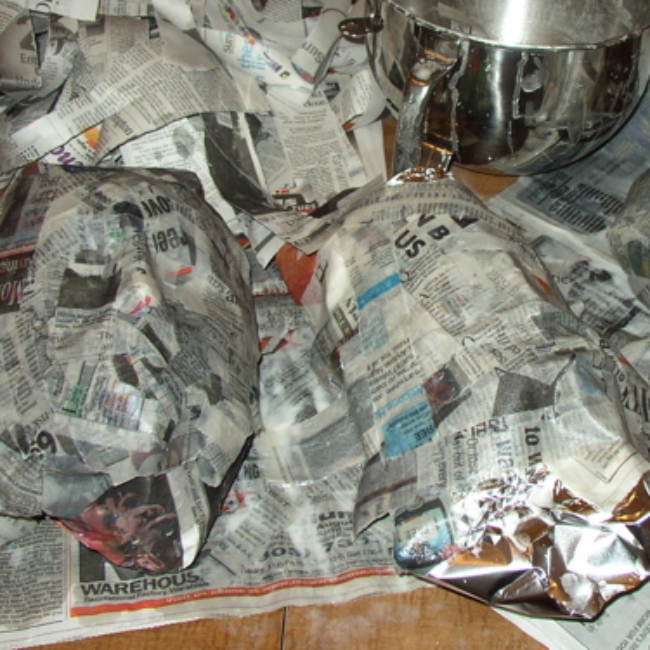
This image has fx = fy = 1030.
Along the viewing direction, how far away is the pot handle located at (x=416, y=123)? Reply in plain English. The camera sees the pot handle located at (x=416, y=123) at a depth of 71.2 centimetres.
